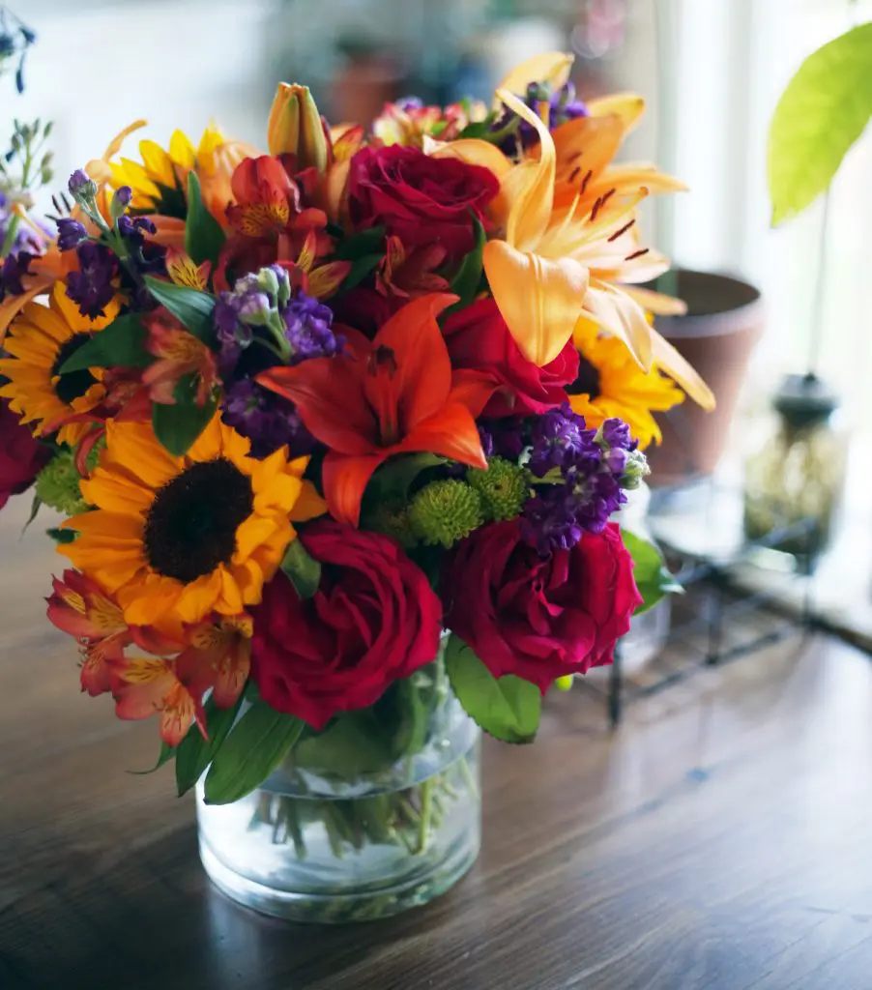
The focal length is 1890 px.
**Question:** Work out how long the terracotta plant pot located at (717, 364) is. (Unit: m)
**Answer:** It's about 0.123 m long.

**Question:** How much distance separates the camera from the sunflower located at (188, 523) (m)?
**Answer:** I'd say 0.749 m.

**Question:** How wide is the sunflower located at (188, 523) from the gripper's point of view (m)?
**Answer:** 0.104 m or so.

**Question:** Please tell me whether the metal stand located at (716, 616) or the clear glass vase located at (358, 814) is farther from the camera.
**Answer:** The more distant is the metal stand.

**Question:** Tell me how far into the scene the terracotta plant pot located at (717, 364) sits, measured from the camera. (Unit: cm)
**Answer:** Its depth is about 106.9 cm.

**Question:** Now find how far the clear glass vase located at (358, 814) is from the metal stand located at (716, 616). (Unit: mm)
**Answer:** Around 289 mm, point to point.

